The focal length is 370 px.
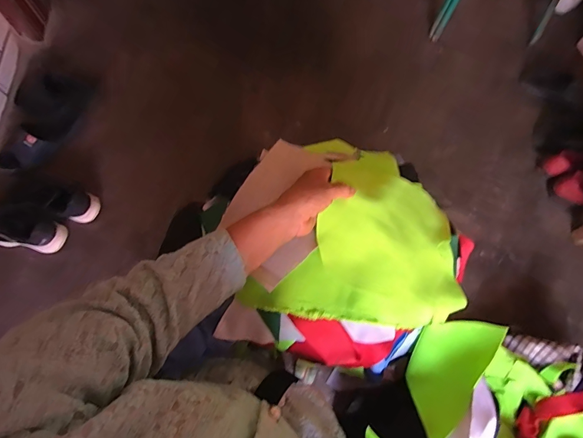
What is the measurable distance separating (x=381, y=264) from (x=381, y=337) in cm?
9.4

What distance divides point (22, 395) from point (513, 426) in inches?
36.94

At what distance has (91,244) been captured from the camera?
1.036m

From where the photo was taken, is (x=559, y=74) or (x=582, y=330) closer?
(x=582, y=330)

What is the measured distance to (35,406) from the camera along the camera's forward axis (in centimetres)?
20.5

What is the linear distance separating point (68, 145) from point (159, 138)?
10.25 inches

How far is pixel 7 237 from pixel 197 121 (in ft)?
2.054

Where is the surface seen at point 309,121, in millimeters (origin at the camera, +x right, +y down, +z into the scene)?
(57, -313, 1194)

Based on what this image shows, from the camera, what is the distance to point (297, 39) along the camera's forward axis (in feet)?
4.274

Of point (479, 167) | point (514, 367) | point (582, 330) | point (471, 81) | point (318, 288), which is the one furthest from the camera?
point (471, 81)

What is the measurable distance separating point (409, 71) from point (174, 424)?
125.1 centimetres

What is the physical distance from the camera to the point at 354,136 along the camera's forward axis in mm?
1158

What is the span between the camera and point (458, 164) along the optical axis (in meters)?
1.092

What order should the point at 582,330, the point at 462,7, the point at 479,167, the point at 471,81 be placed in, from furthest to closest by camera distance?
the point at 462,7, the point at 471,81, the point at 479,167, the point at 582,330

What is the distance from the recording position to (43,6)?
1.319m

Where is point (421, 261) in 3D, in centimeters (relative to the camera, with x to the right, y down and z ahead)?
(17.2, 5.6, 49.6)

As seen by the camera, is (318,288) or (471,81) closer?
(318,288)

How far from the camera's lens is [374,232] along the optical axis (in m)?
0.488

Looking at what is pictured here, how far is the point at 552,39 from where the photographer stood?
4.088ft

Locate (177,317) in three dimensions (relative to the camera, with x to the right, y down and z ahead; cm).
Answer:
(-11.8, 10.2, 38.2)

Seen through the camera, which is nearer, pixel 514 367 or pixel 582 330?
pixel 514 367

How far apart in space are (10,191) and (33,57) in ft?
1.723

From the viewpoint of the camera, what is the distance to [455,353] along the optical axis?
0.498 meters
